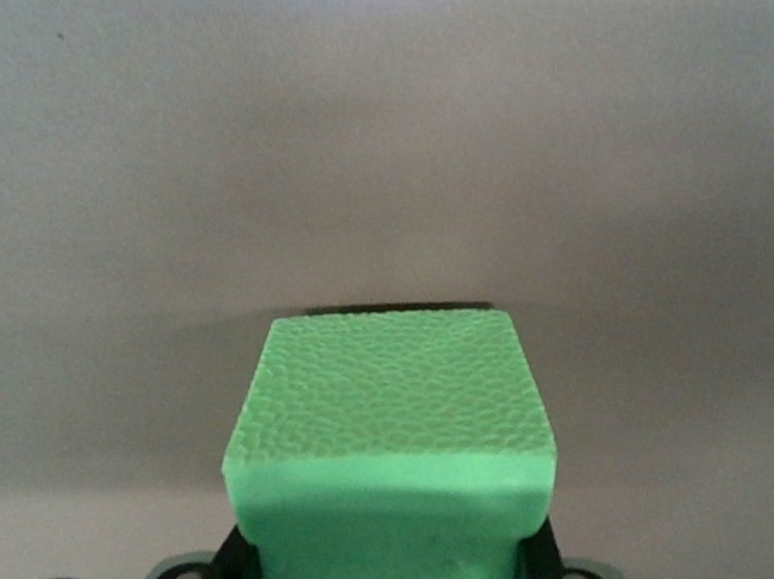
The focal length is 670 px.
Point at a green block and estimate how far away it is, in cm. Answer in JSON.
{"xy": [388, 467], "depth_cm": 12.0}
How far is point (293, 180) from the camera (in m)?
0.159
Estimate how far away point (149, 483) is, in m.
0.204
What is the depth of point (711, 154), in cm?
16.0
